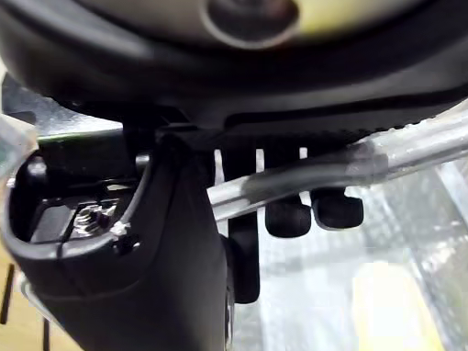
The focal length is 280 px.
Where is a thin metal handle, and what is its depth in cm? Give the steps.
Position in the image: (392, 161)
Edge pixels: (362, 140), (374, 183)
Size in pixels = sqrt((374 - 362)^2 + (183 - 140)^2) = 45 px
Real size: about 1.6 cm
Depth = focal length * real size / size in pixels = 280 * 1.6 / 45 = 10.0 cm
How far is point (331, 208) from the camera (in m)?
0.116
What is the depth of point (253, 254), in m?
0.120
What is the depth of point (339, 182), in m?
0.104
